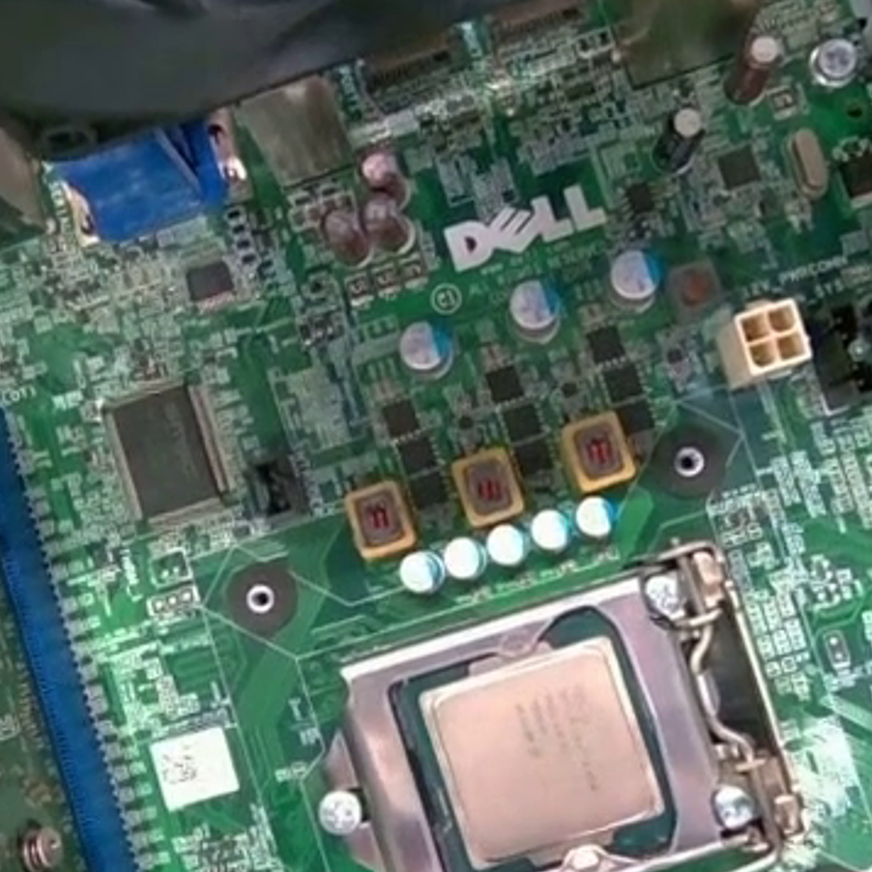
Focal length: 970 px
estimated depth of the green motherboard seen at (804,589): 0.158 meters.
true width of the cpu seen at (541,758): 0.032 meters.
